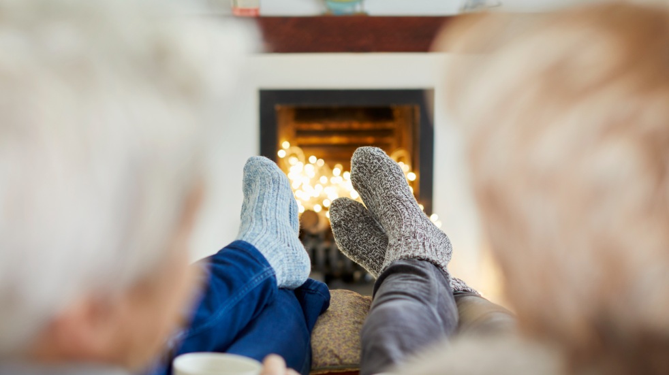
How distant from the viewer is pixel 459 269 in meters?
1.25

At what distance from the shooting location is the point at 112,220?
0.28 meters

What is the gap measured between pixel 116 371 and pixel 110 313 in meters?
0.04

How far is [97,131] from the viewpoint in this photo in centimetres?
27

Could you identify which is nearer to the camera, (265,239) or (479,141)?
(479,141)

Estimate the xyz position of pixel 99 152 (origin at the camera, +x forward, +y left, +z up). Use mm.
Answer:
(272, 119, 18)

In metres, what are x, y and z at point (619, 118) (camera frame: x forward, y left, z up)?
(0.25, -0.13, 0.03)

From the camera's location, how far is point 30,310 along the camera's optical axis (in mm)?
274

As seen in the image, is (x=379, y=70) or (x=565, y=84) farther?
(x=379, y=70)

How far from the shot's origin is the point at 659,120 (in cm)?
24

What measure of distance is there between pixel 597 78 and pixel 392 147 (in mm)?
2162

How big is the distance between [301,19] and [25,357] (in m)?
1.98

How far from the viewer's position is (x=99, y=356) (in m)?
0.30

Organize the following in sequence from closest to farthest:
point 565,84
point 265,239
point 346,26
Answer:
point 565,84
point 265,239
point 346,26

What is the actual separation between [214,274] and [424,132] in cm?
185

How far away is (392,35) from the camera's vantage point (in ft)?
7.06

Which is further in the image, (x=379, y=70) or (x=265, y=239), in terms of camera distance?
(x=379, y=70)

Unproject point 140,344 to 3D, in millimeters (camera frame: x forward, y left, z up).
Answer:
(311, 113, -91)

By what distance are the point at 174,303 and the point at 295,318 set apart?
36cm

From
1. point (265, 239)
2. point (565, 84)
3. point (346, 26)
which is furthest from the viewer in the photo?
point (346, 26)

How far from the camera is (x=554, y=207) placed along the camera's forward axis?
0.81 ft

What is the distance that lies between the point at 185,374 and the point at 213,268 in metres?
0.18

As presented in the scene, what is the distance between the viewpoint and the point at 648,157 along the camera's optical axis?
24 cm
